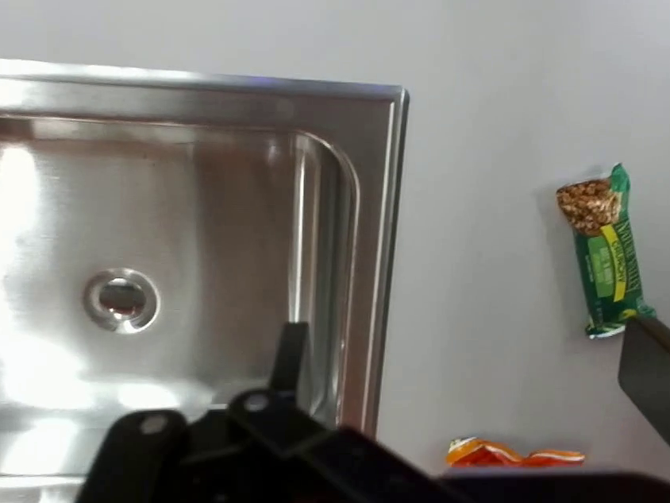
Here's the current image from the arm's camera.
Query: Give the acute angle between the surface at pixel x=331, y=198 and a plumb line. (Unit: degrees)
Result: roughly 20°
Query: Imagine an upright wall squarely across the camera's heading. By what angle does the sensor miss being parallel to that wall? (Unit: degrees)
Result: roughly 72°
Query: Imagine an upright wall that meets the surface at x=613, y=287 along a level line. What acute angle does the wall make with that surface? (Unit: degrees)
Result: roughly 82°
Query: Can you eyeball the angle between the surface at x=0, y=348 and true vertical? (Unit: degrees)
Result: roughly 84°
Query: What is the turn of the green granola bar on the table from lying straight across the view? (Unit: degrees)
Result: roughly 70°
